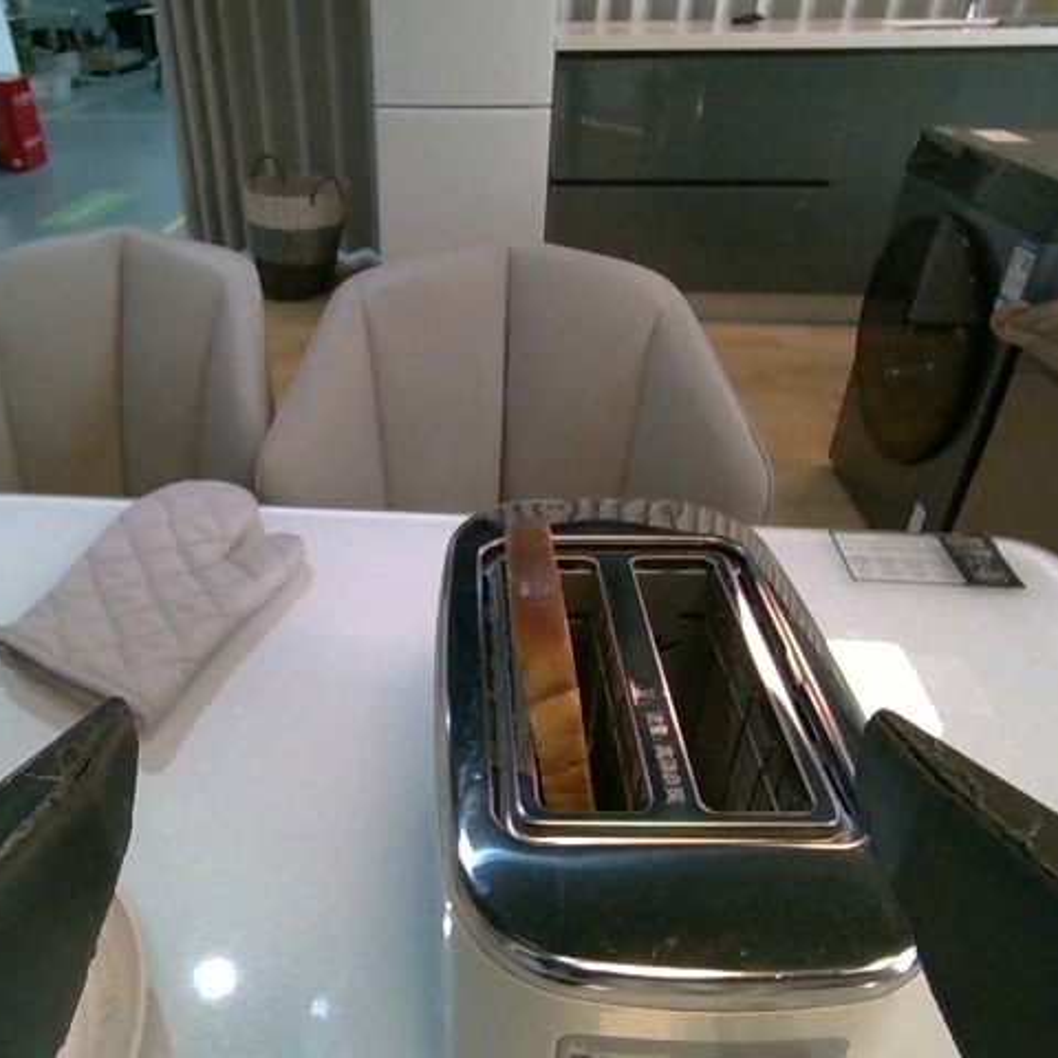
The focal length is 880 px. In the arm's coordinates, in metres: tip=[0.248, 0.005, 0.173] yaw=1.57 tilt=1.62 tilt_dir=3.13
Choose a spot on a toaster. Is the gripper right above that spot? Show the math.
Toaster: at (664, 882)
Where the gripper would land: below the image
Gap right in the image: about 0.062 m
Gap up in the image: about 0.106 m
Image right, in the arm's axes = (cos(yaw), sin(yaw)) = (cos(1.57), sin(1.57)) = (0.001, 1.000)
Image up, in the arm's axes = (-sin(yaw), cos(yaw)) = (-1.000, 0.001)
Move = gap right * image right + gap up * image up = 0.062 * (0.001, 1.000) + 0.106 * (-1.000, 0.001) = (-0.106, 0.062) m
Target = tip + move = (0.248, 0.005) + (-0.106, 0.062) = (0.142, 0.067) m
Distance to move = sqrt((-0.106)^2 + 0.062^2) = 0.123 m
Lined up (within 0.02 m)? 0.123 >= 0.02, so no
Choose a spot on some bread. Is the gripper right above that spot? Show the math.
Bread: at (543, 664)
Where the gripper would land: below the image
Gap right in the image: about 0.033 m
Gap up in the image: about 0.176 m
Image right, in the arm's axes = (cos(yaw), sin(yaw)) = (cos(1.57), sin(1.57)) = (0.001, 1.000)
Image up, in the arm's axes = (-sin(yaw), cos(yaw)) = (-1.000, 0.001)
Move = gap right * image right + gap up * image up = 0.033 * (0.001, 1.000) + 0.176 * (-1.000, 0.001) = (-0.176, 0.033) m
Target = tip + move = (0.248, 0.005) + (-0.176, 0.033) = (0.072, 0.038) m
Distance to move = sqrt((-0.176)^2 + 0.033^2) = 0.179 m
Lined up (within 0.02 m)? 0.179 >= 0.02, so no
